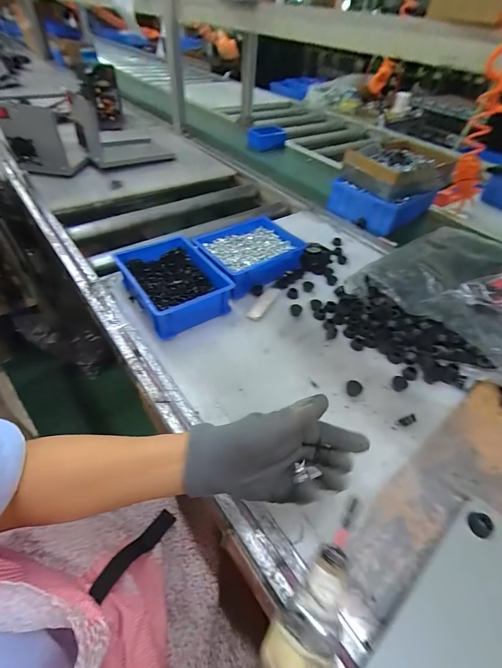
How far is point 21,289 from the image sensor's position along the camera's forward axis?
1.155 m

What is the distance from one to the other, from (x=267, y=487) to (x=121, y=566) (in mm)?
218

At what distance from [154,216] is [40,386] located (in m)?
0.972

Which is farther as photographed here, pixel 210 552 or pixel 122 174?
pixel 122 174

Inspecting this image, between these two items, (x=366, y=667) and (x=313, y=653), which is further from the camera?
(x=366, y=667)

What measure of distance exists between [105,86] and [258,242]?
1168 mm

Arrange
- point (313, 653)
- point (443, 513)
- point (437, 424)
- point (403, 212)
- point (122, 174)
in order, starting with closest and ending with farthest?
point (313, 653), point (443, 513), point (437, 424), point (403, 212), point (122, 174)

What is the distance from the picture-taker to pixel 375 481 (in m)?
0.384

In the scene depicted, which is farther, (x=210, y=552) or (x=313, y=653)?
(x=210, y=552)

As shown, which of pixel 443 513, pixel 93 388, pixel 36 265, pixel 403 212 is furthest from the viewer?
pixel 93 388

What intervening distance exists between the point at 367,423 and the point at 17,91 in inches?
85.58

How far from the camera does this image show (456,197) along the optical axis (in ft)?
3.190

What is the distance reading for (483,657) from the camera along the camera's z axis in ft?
0.905

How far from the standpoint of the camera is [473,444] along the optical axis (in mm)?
426

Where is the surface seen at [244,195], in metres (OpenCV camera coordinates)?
(-0.021, -0.475, 1.057)

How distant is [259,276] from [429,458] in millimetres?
414

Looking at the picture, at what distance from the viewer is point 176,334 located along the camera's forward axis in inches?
20.95

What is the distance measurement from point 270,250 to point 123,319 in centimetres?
33.3

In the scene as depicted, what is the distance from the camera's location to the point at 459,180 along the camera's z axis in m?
0.945

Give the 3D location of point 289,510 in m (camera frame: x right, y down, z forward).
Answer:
(0.045, 0.206, 0.360)

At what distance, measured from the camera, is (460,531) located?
344 millimetres

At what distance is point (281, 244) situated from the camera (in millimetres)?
683

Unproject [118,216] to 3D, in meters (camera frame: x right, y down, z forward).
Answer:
(-0.364, -0.324, 0.848)
